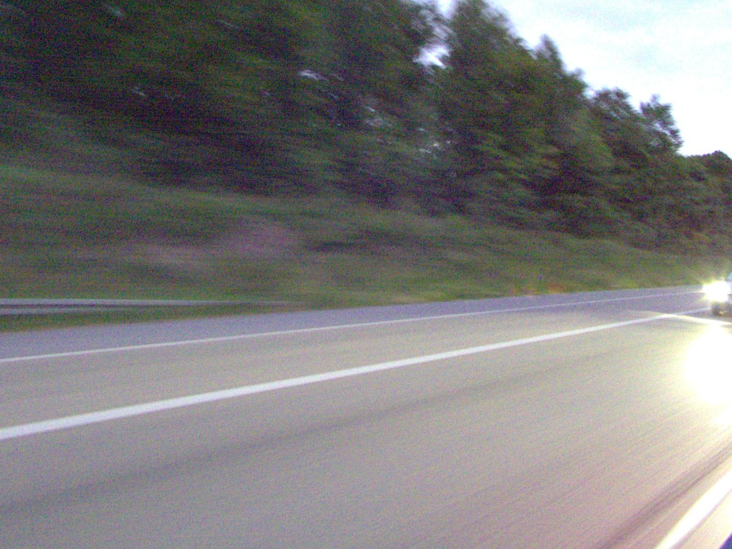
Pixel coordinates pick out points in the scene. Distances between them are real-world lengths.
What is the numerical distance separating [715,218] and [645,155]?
17000mm

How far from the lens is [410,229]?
23.0 m

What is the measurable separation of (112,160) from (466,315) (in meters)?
13.4

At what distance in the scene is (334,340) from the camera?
9.46m

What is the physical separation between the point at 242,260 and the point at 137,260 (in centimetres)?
317

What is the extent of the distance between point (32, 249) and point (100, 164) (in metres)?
6.46

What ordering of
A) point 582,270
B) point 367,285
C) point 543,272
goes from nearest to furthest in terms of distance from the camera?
point 367,285, point 543,272, point 582,270

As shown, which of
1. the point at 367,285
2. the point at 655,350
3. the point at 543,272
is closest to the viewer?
the point at 655,350

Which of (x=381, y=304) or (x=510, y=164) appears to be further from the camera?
(x=510, y=164)

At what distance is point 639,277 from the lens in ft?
112

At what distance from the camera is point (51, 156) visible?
1697 centimetres

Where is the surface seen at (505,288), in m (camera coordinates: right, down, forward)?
(6.09, 0.59, 23.31)

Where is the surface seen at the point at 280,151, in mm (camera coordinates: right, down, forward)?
(-3859, -5357, 23419)

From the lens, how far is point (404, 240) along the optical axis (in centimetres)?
2242

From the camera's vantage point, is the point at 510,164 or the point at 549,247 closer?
the point at 549,247

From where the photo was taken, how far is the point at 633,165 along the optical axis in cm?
5374

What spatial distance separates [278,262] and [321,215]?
443cm

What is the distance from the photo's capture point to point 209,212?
16.7 metres

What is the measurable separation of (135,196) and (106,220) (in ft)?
9.06

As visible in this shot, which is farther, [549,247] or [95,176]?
[549,247]

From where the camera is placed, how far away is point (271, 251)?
1752 cm

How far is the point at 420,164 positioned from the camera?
105ft

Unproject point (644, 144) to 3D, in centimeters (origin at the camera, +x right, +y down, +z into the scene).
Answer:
(2845, -1284, 5470)
